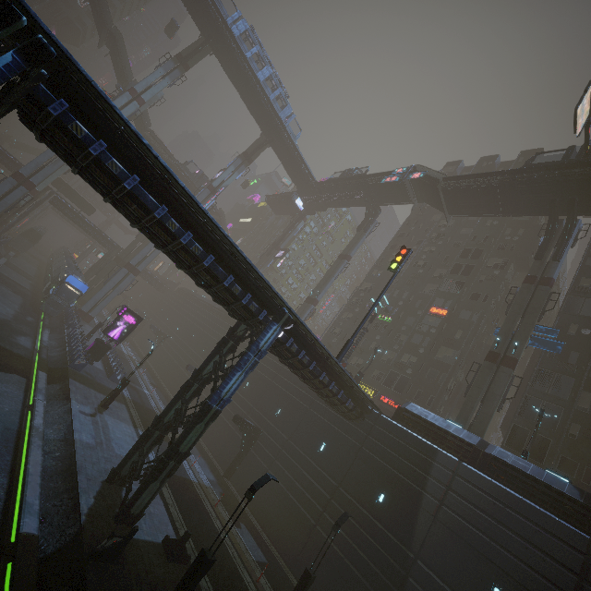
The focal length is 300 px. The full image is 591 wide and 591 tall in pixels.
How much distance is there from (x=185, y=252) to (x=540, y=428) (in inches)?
1225

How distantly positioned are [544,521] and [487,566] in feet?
12.3

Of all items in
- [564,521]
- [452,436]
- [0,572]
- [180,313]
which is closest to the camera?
[0,572]

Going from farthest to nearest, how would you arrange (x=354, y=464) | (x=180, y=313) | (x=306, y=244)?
(x=306, y=244) > (x=180, y=313) > (x=354, y=464)

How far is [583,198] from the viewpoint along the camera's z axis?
88.3 feet

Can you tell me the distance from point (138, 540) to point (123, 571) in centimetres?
193

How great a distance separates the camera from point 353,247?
4653 centimetres

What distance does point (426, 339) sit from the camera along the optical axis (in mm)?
36094

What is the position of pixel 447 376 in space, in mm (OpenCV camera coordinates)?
(16964, 9023, 33000)

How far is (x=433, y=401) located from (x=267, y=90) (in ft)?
161

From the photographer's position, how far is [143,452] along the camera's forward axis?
1469 centimetres

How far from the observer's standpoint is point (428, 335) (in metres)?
36.1

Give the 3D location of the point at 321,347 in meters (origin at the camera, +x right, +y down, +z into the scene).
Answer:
(1.63, 3.24, 18.33)

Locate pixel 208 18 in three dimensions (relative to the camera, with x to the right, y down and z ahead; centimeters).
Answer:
(-1181, -3756, 4000)

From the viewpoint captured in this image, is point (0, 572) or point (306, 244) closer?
point (0, 572)

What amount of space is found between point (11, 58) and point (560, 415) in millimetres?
38455

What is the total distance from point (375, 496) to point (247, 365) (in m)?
13.3

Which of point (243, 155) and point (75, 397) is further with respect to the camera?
point (243, 155)

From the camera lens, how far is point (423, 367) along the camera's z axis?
34969 millimetres

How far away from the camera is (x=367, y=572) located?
683 inches

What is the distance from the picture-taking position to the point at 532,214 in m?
30.9

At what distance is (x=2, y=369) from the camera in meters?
19.3
